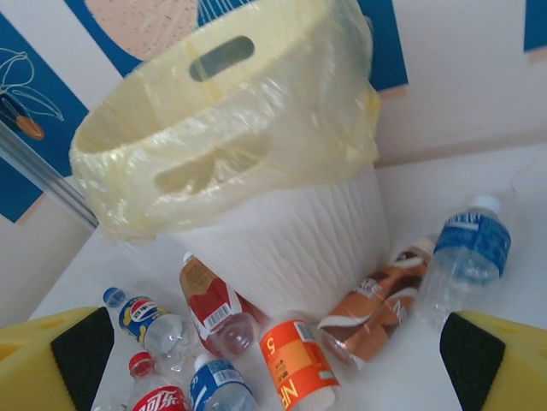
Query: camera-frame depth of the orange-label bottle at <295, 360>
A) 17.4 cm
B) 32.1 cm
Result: B) 32.1 cm
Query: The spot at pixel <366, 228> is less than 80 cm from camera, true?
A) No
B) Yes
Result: B) Yes
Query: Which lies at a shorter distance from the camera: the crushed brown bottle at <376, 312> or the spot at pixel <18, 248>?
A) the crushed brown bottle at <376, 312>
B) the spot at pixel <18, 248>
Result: A) the crushed brown bottle at <376, 312>
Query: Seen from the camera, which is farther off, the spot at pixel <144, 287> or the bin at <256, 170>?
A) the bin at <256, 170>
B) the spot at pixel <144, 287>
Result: B) the spot at pixel <144, 287>
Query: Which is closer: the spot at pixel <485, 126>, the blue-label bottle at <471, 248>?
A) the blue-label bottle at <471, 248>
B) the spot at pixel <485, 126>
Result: A) the blue-label bottle at <471, 248>
